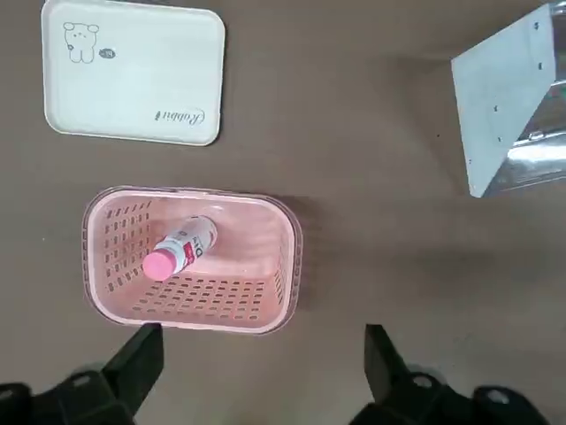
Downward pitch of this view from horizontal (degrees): 81
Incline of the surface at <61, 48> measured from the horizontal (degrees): 0
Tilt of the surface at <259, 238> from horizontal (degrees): 2
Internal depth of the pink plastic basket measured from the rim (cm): 17
